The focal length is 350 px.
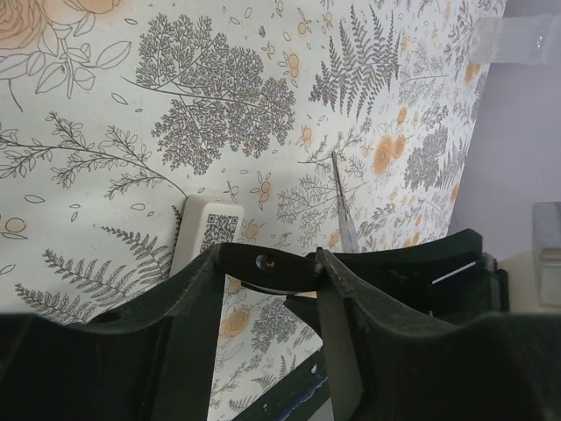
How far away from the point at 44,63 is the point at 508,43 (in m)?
0.574

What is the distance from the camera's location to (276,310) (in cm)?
33.3

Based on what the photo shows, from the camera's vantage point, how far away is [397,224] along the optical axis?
505 mm

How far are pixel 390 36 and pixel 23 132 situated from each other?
12.99 inches

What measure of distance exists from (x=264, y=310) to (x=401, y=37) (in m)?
0.311

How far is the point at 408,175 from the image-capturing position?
1.582 feet

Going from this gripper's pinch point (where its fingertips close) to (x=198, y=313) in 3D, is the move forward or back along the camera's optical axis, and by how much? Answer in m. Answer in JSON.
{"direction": "back", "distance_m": 0.052}

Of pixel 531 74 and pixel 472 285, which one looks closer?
pixel 472 285

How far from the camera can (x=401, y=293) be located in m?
0.249

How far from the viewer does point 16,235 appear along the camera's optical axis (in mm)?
156

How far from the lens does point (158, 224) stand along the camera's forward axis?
0.688ft

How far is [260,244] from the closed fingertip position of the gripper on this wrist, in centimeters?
13.8

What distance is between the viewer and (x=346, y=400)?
88 millimetres

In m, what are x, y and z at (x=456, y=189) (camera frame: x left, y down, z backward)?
(-0.369, -0.048, -0.691)

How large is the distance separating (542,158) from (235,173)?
2.169ft

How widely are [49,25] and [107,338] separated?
0.509 ft

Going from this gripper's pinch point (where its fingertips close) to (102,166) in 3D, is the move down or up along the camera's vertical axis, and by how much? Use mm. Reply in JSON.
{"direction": "up", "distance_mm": 42}

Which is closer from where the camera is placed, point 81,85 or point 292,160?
point 81,85

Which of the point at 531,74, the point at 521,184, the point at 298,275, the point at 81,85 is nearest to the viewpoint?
the point at 298,275

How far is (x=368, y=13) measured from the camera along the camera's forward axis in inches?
11.97

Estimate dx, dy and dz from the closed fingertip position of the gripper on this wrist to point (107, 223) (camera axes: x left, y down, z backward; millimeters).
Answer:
(89, -13, -37)

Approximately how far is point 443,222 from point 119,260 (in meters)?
0.654

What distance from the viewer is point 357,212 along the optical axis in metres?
0.399

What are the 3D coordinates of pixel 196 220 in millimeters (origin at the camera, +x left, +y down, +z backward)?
(47, 4, -208)

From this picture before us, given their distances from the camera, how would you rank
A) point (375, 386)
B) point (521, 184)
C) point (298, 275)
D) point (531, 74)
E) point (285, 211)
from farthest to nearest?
point (521, 184) → point (531, 74) → point (285, 211) → point (298, 275) → point (375, 386)

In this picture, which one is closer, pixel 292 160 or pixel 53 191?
pixel 53 191

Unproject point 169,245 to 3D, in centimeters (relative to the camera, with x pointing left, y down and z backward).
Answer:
(6.7, 2.0, -22.0)
